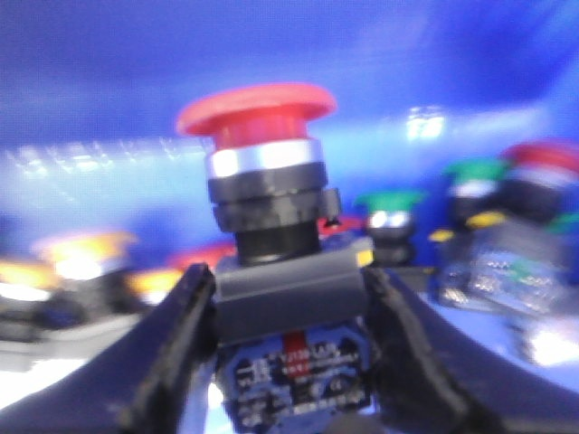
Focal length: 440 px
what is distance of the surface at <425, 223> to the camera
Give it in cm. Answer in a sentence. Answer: The z-distance from the camera to the surface at <425, 223> is 27.1 centimetres.
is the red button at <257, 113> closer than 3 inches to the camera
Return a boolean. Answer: False
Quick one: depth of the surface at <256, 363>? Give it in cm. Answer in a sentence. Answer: From the lens, the surface at <256, 363> is about 7.0 centimetres away.
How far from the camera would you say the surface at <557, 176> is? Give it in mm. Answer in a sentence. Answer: Looking through the camera, the surface at <557, 176> is about 218 millimetres away.
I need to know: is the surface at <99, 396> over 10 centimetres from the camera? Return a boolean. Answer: False
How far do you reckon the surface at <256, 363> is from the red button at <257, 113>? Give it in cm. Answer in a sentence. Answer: The red button at <257, 113> lies at a distance from the surface at <256, 363> of about 5.7 centimetres.
